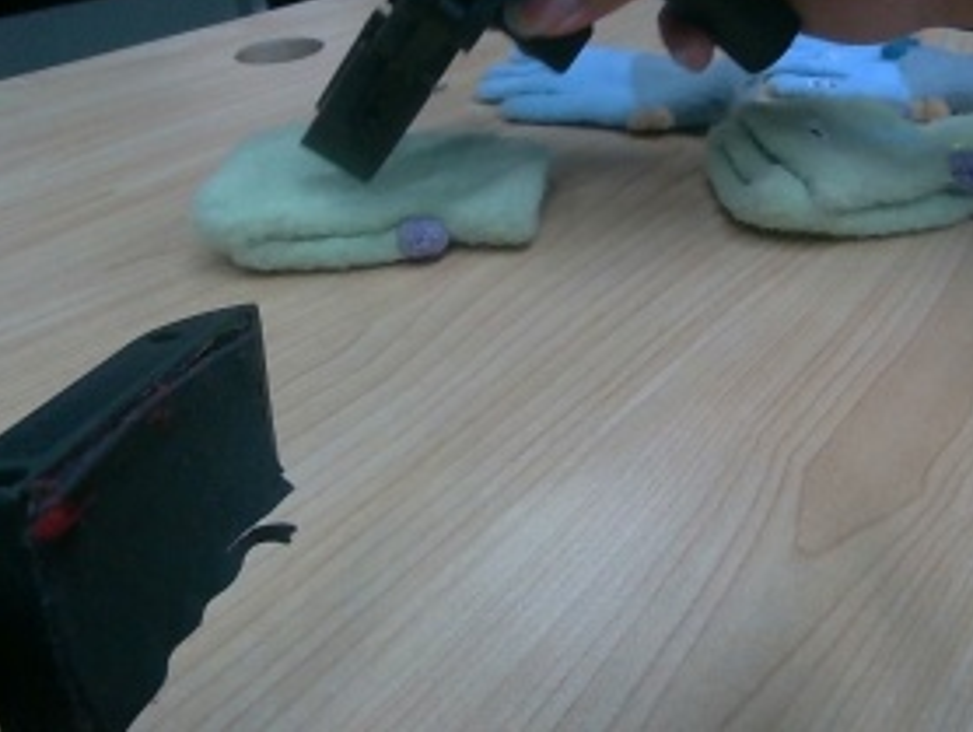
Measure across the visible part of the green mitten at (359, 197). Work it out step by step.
True span ≈ 10.8 cm
Endpoints: (197, 197), (540, 197)
Span in the image = 540 - 197 = 343 px
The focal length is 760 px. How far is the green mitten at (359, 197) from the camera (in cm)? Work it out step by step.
Depth = focal length · true span / span in the image = 760 · 10.8 / 343 = 23.9 cm
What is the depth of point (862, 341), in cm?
20.6
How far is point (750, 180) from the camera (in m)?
0.251
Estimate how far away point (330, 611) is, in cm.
14.5
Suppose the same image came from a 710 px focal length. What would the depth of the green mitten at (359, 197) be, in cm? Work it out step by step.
Depth = focal length · true span / span in the image = 710 · 10.8 / 343 = 22.4 cm
